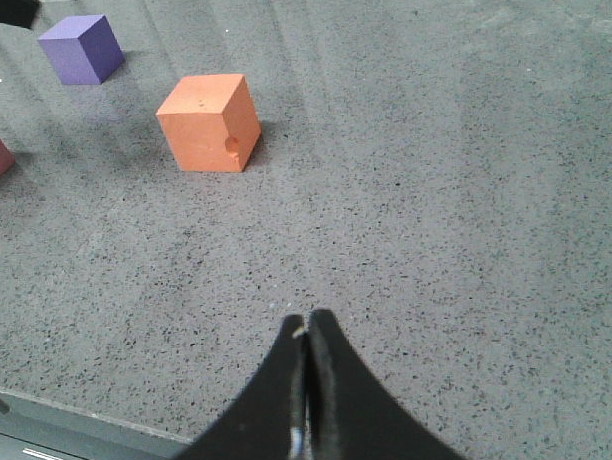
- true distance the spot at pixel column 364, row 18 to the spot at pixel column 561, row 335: 45.8 cm.
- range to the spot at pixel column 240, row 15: 67.1 cm.
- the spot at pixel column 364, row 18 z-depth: 59.8 cm.
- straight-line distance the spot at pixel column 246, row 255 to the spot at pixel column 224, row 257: 1.7 cm.
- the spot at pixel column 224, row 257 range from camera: 36.1 cm.
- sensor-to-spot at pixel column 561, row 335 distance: 27.5 cm.
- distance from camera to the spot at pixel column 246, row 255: 35.8 cm.
